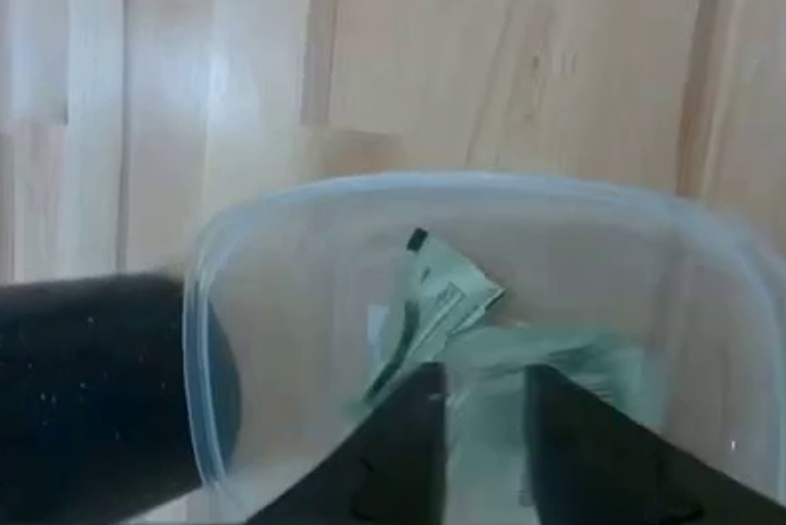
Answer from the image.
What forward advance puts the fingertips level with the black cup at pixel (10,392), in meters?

0.052 meters

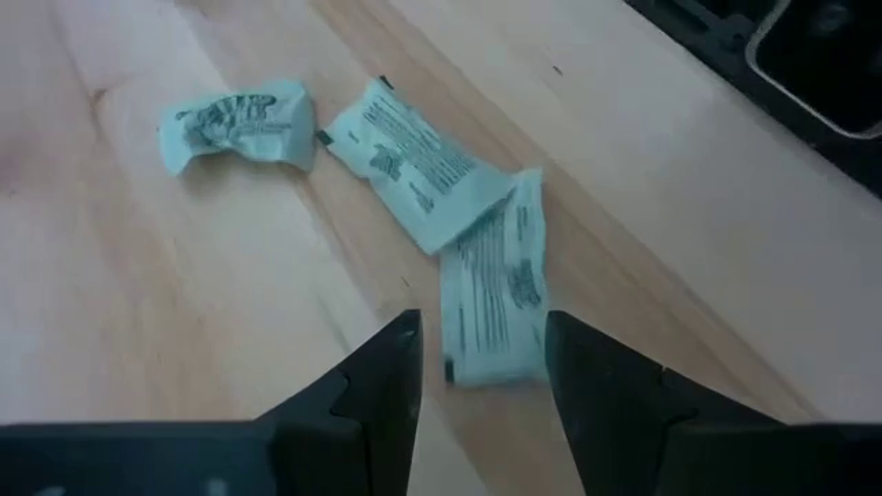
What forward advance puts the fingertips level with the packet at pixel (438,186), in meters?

0.036 meters

